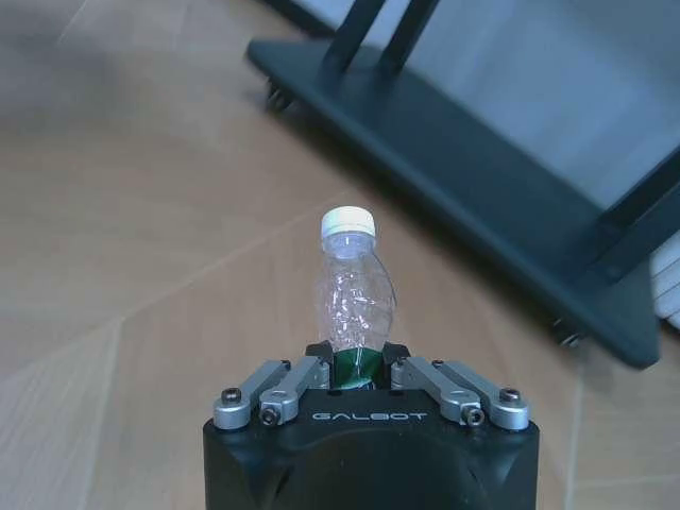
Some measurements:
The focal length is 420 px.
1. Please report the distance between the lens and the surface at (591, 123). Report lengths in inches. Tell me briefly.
The surface at (591, 123) sits 31.8 inches from the camera.
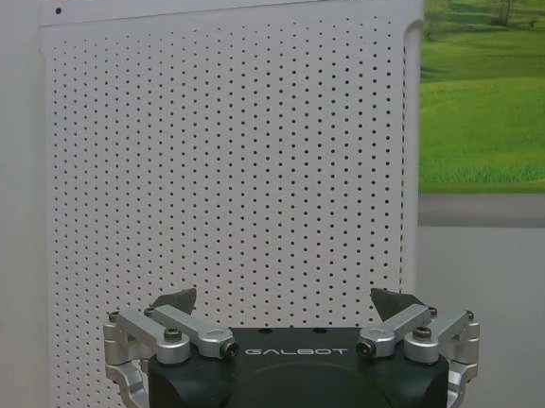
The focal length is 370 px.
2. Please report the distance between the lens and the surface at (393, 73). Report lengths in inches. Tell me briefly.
The surface at (393, 73) sits 18.5 inches from the camera.
